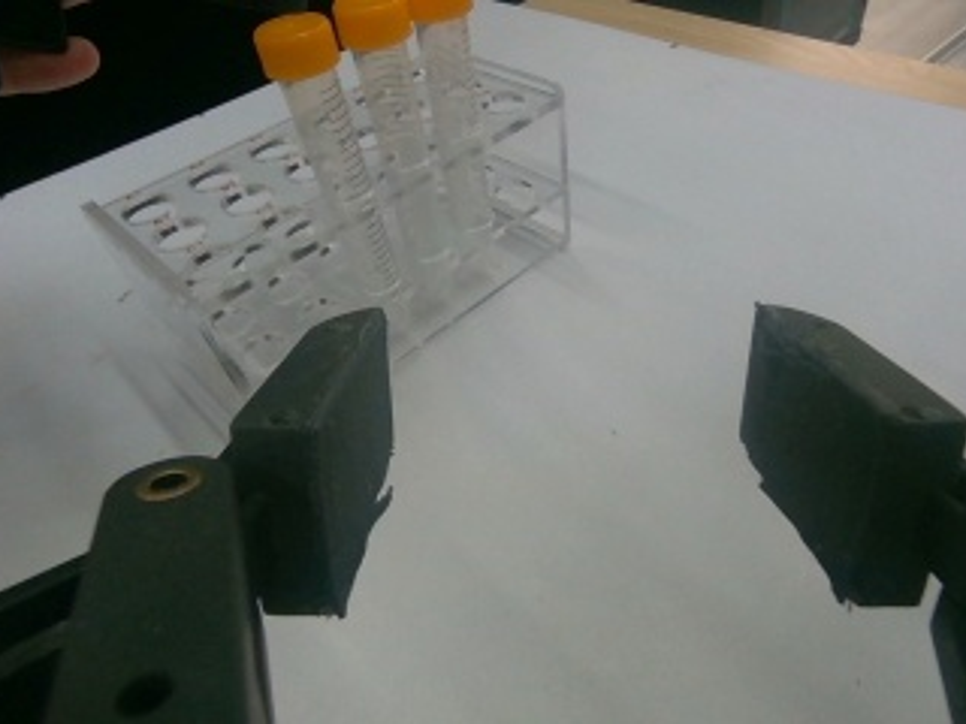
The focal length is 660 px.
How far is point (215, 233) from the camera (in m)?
0.204
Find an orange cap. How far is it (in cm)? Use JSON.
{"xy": [297, 49], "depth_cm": 17.1}
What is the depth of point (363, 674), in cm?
17.5
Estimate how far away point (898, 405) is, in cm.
7.0
